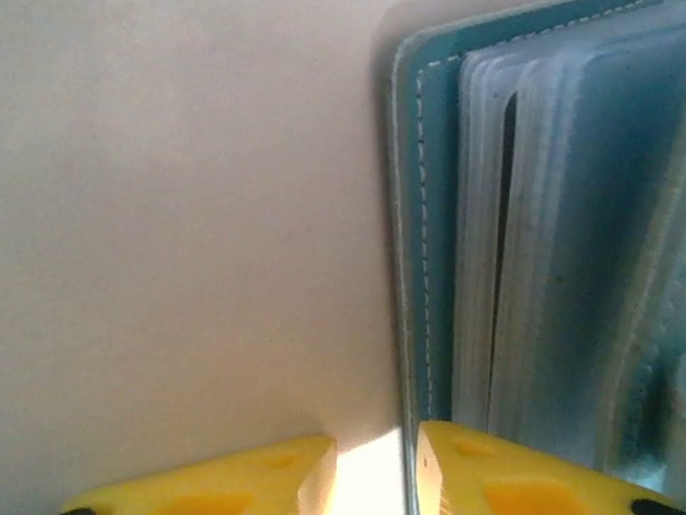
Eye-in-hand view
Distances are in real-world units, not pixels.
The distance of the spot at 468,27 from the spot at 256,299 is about 0.042 m.
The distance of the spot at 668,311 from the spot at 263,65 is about 0.064 m.
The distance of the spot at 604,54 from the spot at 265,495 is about 0.064 m.
